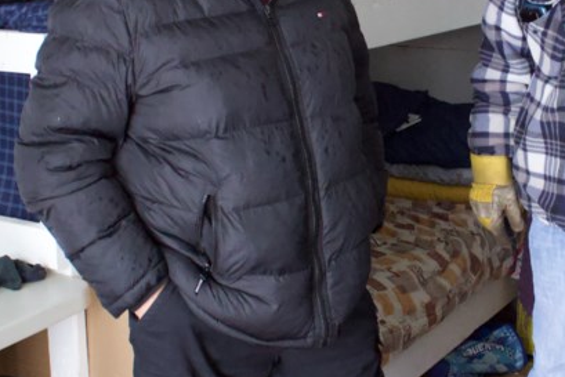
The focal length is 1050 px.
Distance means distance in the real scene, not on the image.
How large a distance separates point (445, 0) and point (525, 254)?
70 cm

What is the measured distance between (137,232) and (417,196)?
67.9 inches

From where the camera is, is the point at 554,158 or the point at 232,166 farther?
the point at 554,158

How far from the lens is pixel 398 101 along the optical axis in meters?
3.42

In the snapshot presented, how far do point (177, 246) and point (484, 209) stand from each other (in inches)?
27.7

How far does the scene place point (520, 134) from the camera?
1985mm

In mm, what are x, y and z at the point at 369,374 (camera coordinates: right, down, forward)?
(148, 314, 1792)

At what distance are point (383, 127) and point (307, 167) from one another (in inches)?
66.8

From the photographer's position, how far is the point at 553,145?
1904mm

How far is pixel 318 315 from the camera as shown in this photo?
1.66m

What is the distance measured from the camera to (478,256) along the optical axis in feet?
9.24

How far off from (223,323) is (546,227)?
2.27 ft

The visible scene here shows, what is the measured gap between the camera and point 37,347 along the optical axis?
2.17 m

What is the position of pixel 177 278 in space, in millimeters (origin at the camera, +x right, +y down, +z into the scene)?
(-156, 134, 1622)

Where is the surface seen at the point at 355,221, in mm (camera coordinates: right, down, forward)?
(117, 52, 1672)

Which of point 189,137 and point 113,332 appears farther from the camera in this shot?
point 113,332

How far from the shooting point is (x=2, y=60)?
6.54ft

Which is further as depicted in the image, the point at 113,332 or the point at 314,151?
the point at 113,332

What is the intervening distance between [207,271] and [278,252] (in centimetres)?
11

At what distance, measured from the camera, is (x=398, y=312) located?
2.44 meters

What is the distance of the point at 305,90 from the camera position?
5.29ft
